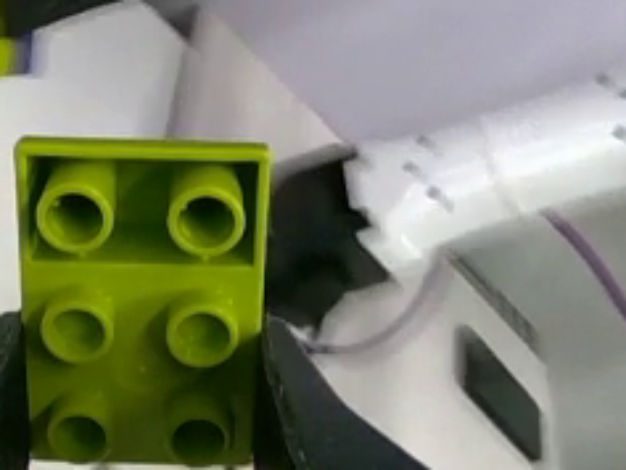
how wide would u say the yellow-green lego at x=141, y=231 is
A rough figure will do. Reply in plain English.
Close to 3 centimetres.

Tell me the distance between the camera and the yellow-green lego at x=141, y=231. A rough figure will do. Reply in plain English.
The yellow-green lego at x=141, y=231 sits about 13 centimetres away.

